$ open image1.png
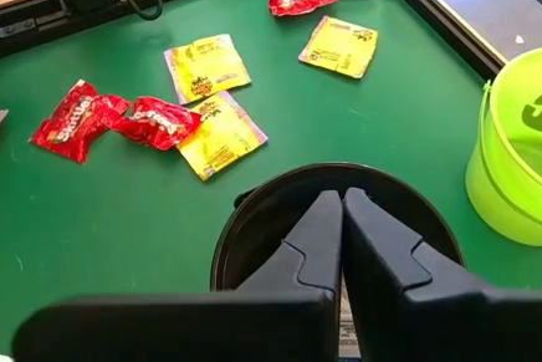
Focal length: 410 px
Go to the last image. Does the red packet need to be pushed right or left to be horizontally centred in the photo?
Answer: right
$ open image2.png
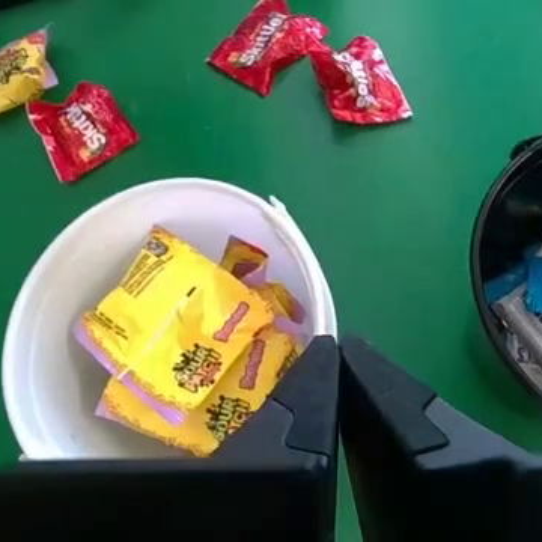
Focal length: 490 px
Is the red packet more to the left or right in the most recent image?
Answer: left
